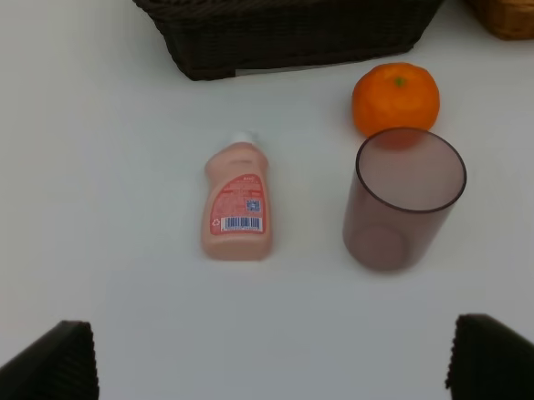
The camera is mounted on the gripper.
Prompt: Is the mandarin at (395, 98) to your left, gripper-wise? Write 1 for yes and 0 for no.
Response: 0

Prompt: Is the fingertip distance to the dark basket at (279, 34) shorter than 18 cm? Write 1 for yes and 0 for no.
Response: 0

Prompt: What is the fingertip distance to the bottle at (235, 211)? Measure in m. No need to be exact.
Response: 0.30 m

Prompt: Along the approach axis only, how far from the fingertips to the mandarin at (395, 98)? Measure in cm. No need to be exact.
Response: 35 cm

